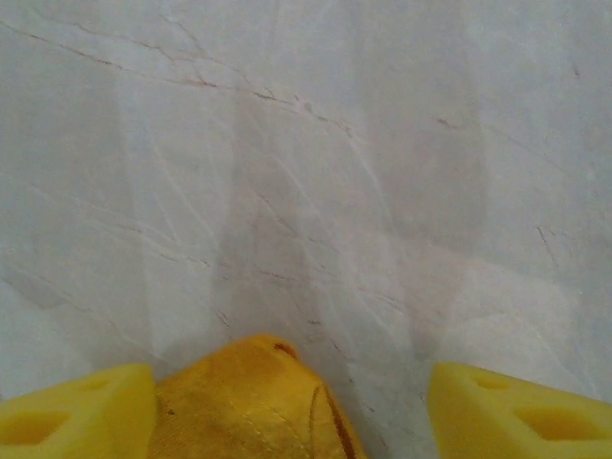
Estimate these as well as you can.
Not the pixel distance, the real one: how far is the spot at <488, 131> from the spot at <230, 228>? Use cm. Tell me briefly. -> Around 6.7 cm.
How far from the camera would you say the spot at <230, 228> is? Use cm. Tell me briefly. -> 9.8 cm, roughly.
the depth at the spot at <463, 144>? Use cm. Tell me briefly. -> Somewhere near 10.3 cm.
Give me the range from the camera to the spot at <135, 153>. Use cm. Tell me briefly. -> Roughly 9.7 cm from the viewpoint.
What's the z-distance of the spot at <580, 112> from the camera? Use cm. Tell me briefly. -> That's 10.6 cm.
Distance between the spot at <158, 38> and the spot at <463, 144> please
Use cm. Tell me briefly. -> Looks like 7.9 cm.
how far away is the spot at <253, 152> from the camera in this shot
Use cm. Tell me briefly. -> The depth is 9.9 cm.
